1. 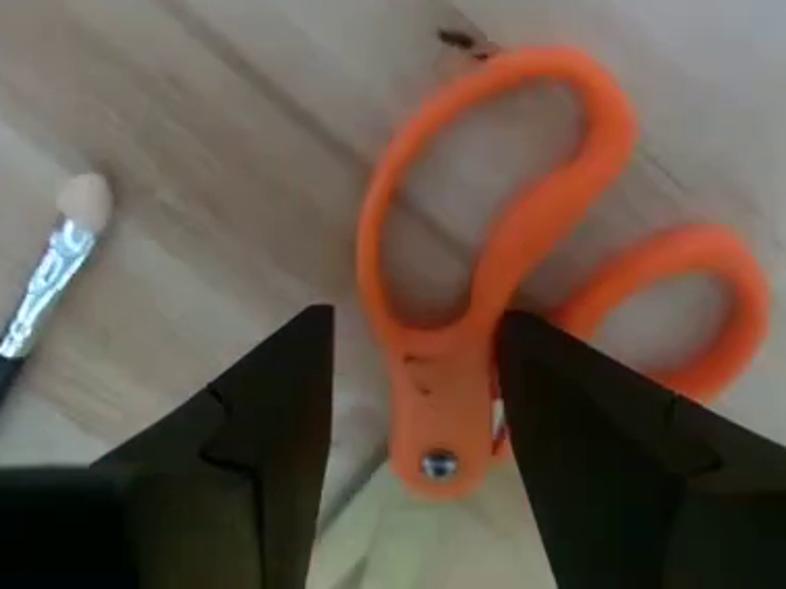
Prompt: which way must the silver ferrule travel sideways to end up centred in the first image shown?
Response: Right

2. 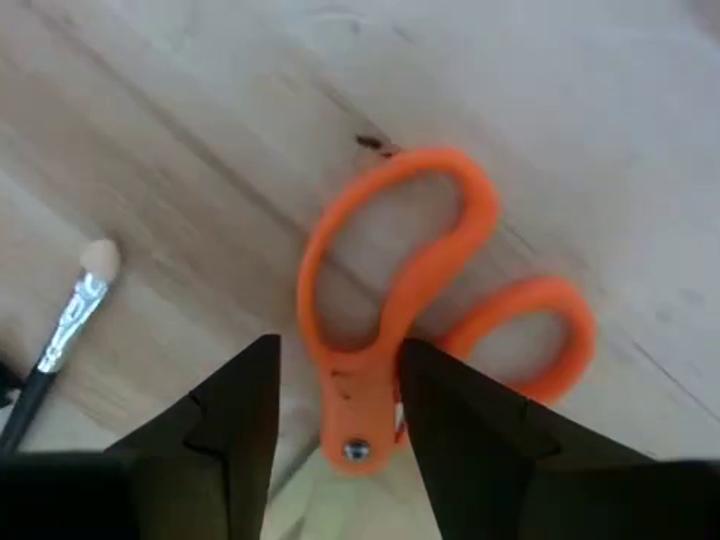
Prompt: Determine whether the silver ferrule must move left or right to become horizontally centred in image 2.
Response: Right

